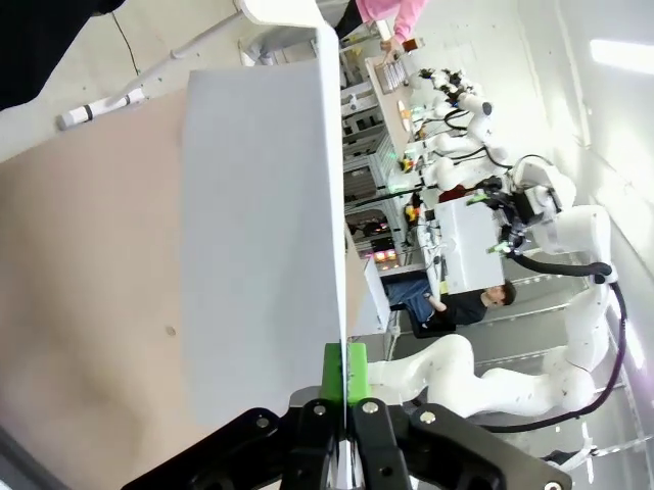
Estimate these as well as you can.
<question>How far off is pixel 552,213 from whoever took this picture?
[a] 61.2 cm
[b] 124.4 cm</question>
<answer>a</answer>
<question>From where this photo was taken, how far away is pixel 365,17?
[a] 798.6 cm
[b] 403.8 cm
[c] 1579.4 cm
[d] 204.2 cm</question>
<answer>d</answer>
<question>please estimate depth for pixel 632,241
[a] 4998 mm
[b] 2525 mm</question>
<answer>b</answer>
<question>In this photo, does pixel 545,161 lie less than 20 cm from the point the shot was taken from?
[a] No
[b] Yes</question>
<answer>a</answer>
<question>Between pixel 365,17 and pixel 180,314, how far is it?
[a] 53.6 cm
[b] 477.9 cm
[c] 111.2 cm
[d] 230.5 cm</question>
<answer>d</answer>
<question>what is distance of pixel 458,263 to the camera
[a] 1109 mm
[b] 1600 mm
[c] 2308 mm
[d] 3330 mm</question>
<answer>c</answer>
